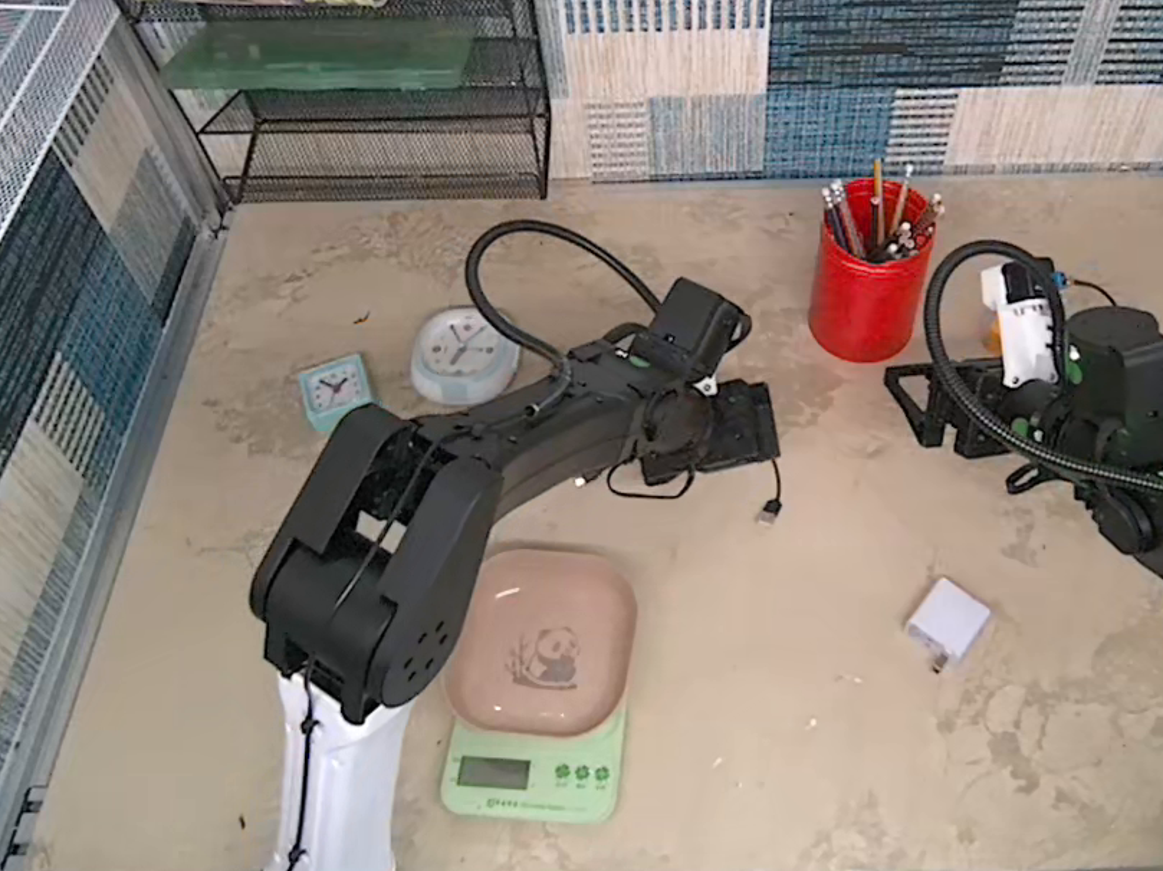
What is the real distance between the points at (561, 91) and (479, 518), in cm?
71.2
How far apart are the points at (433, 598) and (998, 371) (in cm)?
44.6
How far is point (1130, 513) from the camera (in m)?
0.660
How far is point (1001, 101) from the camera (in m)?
1.201
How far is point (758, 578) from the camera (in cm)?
95.5
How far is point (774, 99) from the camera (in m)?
1.191
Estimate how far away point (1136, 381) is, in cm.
67.7
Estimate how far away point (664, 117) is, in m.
1.201
